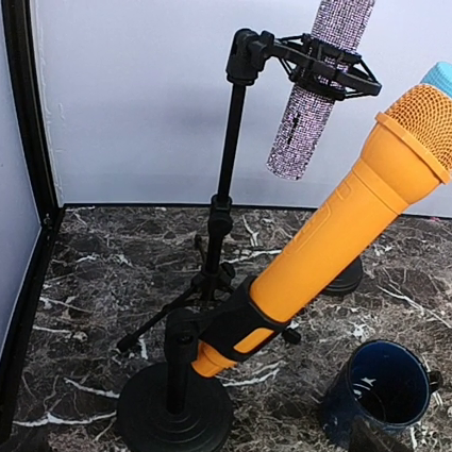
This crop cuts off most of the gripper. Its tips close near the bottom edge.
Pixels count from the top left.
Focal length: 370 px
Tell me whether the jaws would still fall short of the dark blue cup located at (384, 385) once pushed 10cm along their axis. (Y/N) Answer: Y.
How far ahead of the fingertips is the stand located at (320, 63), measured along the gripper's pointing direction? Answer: 20.2cm.
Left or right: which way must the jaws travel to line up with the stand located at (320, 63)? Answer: Right.
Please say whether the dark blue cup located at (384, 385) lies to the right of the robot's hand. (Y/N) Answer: Y.
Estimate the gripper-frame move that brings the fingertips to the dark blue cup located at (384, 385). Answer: 19.7cm right, 16.6cm down, 18.1cm forward.
